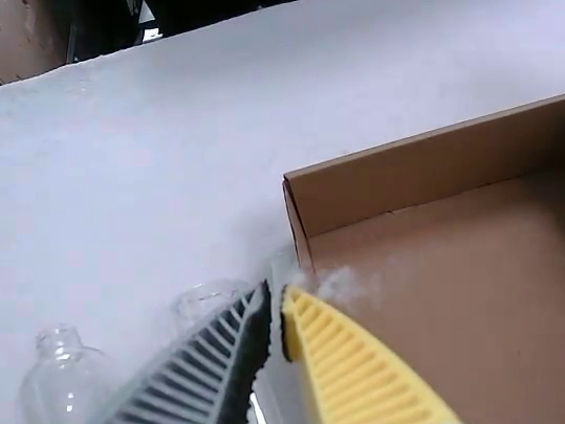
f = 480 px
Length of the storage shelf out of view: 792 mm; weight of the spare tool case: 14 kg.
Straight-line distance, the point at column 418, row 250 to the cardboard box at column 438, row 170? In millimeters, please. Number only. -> 43
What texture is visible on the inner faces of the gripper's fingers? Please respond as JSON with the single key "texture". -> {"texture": "ridged"}
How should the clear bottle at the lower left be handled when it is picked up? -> Gently, without squeezing hard.
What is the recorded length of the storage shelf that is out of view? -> The recorded length of the storage shelf is 792 mm.
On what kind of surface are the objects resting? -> The objects are resting on a plain white surface.
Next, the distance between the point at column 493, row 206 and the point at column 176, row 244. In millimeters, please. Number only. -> 184
